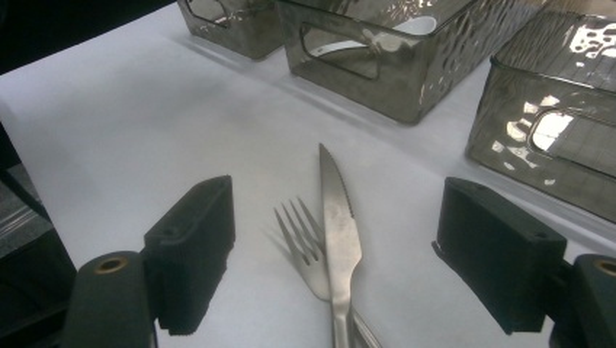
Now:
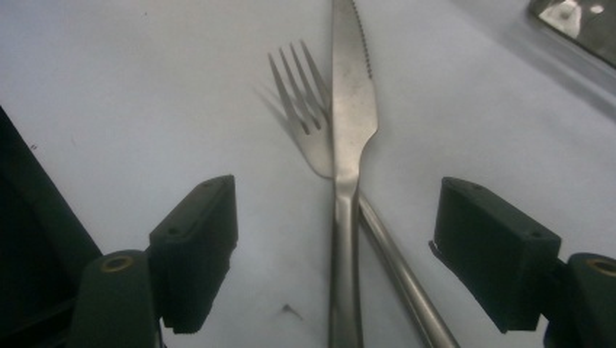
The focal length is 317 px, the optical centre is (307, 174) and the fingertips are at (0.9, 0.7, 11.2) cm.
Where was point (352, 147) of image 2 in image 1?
[343, 273]
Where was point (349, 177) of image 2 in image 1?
[343, 298]
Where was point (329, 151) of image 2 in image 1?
[326, 278]
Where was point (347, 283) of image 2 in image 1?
out of view
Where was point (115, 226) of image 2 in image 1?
out of view
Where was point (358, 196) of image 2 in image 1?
[352, 314]
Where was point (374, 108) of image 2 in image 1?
[357, 239]
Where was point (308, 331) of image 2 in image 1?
out of view
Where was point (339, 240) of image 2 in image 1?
out of view
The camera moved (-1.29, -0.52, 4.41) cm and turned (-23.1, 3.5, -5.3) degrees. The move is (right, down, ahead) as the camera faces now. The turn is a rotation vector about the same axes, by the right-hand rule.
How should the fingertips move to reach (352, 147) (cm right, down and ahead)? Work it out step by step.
Match in image 1: (343, 273)
Lens distortion: small
With the camera's turn undone = (343, 273) rotated by (23.1, -3.5, 5.3) degrees = (319, 144)
Parallax in x = 319 - 352 = -33 px
Pixels from centre = 319 - 307 = 12 px
Depth = (focal length · move right - pixels from centre · move ahead) / parallax = (317 · (-1.29) - 12 · 4.41) / (-33) = (-408.93 - 52.92) / (-33) = -461.85 / (-33) = 14.0 cm
Right of the camera = (x - centre x) · depth / focal length = (352 - 307) · 14.0 / 317 = 2.0 cm
Down from the camera = (y - centre y) · depth / focal length = (147 - 174) · 14.0 / 317 = -1.2 cm
Offset = (right, down, depth) - fingertips = (2.0, -1.2, 14.0) - (0.9, 0.7, 11.2) = (1.1, -1.9, 2.8) cm
Would the fingertips close on that exact spot? no
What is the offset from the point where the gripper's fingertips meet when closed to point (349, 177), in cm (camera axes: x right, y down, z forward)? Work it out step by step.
Match in image 1: (343, 298)
Lens distortion: small
With the camera's turn undone = (343, 298) rotated by (23.1, -3.5, 5.3) degrees = (316, 166)
Parallax in x = 316 - 349 = -33 px
Pixels from centre = 316 - 307 = 9 px
Depth = (focal length · move right - pixels from centre · move ahead) / parallax = (317 · (-1.29) - 9 · 4.41) / (-33) = (-408.93 - 39.69) / (-33) = -448.62 / (-33) = 13.6 cm
Right of the camera = (x - centre x) · depth / focal length = (349 - 307) · 13.6 / 317 = 1.8 cm
Down from the camera = (y - centre y) · depth / focal length = (177 - 174) · 13.6 / 317 = 0.1 cm
Offset = (right, down, depth) - fingertips = (1.8, 0.1, 13.6) - (0.9, 0.7, 11.2) = (0.9, -0.6, 2.4) cm
Would the fingertips close on that exact spot? no
